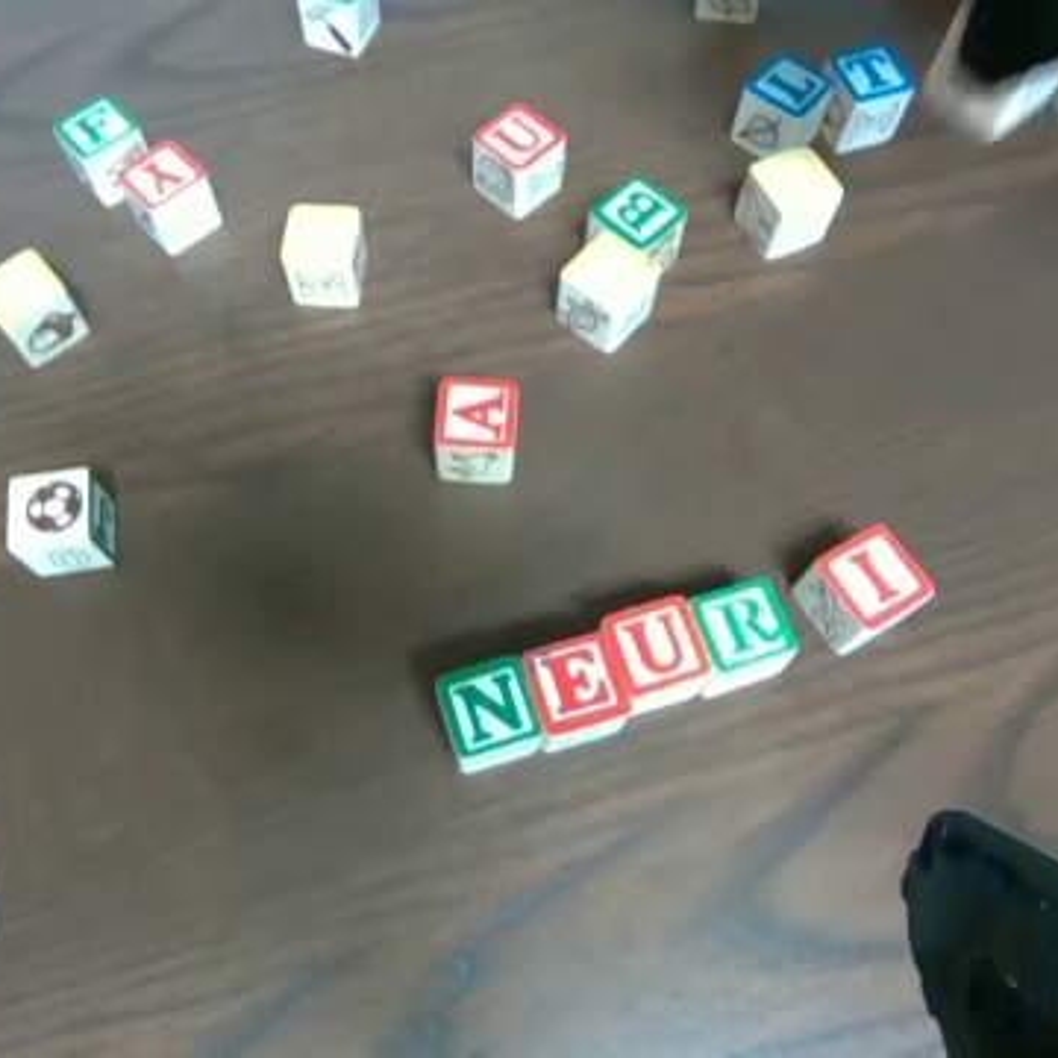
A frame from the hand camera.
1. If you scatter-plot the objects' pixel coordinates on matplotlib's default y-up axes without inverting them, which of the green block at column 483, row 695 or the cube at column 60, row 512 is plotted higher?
the green block
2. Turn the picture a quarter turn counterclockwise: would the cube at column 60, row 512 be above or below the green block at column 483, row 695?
below
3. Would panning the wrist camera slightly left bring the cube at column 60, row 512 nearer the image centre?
yes
